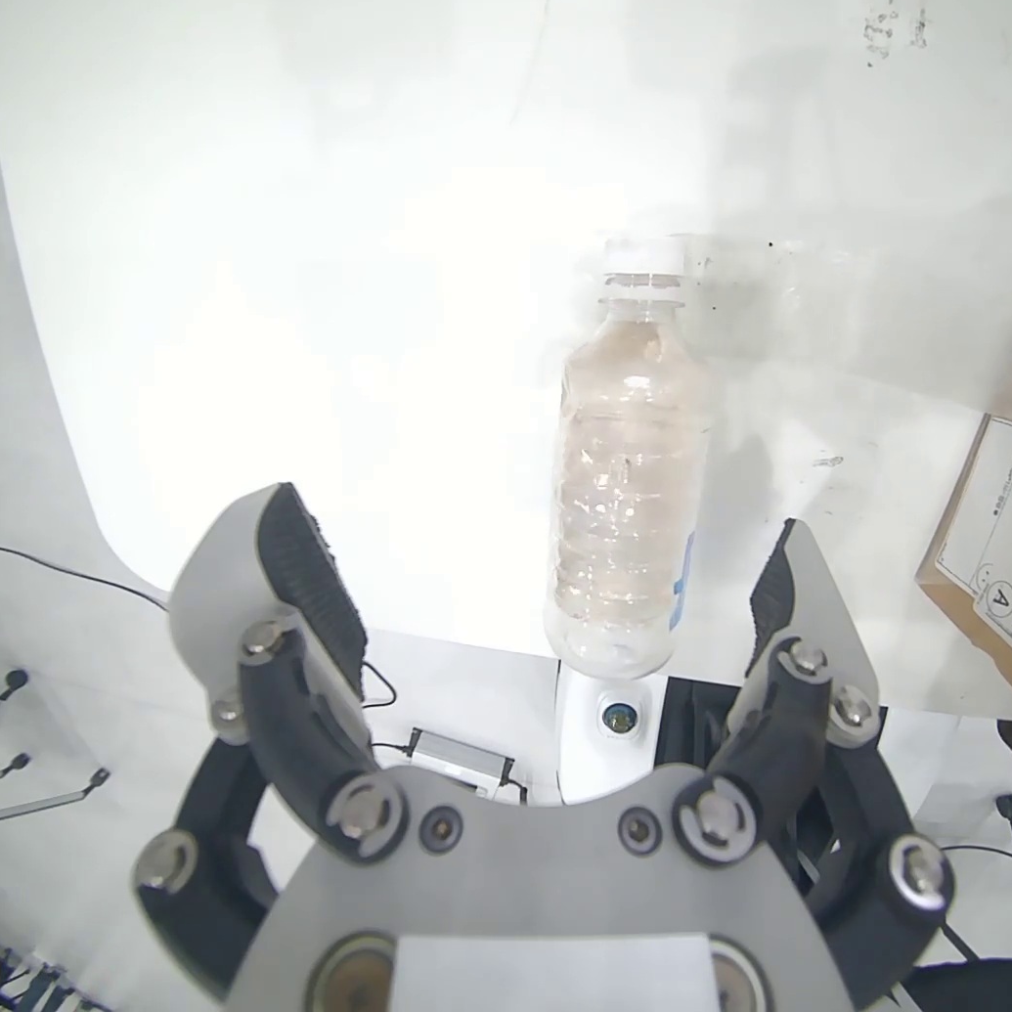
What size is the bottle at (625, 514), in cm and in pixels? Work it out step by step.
Physical size: about 17.5 cm
Opposite edges: (609, 677), (652, 240)
Apparent size = sqrt((652 - 609)^2 + (677 - 240)^2) = 439 px
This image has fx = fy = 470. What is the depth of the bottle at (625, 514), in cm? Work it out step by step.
Depth = focal length * physical size / apparent size = 470 * 17.5 / 439 = 18.7 cm
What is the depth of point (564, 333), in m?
0.211
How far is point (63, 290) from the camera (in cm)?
23.2
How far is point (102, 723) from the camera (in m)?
1.443
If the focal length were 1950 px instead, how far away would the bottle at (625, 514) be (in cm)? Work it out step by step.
Depth = focal length * physical size / apparent size = 1950 * 17.5 / 439 = 77.7 cm
